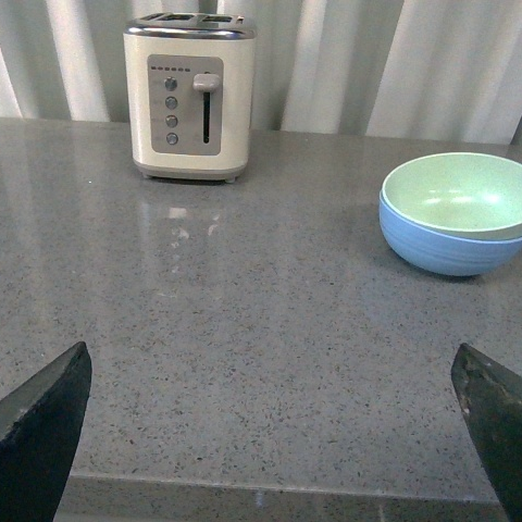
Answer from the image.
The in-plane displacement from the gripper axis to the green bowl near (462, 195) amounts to 23.2 cm to the right and 8.7 cm down.
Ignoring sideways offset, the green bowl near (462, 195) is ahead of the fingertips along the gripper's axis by 34.0 cm.
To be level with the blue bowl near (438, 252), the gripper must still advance 24.8 cm.
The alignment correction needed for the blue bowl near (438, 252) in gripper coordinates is 17.2 cm to the right and 10.4 cm down.
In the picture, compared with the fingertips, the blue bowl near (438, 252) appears higher.
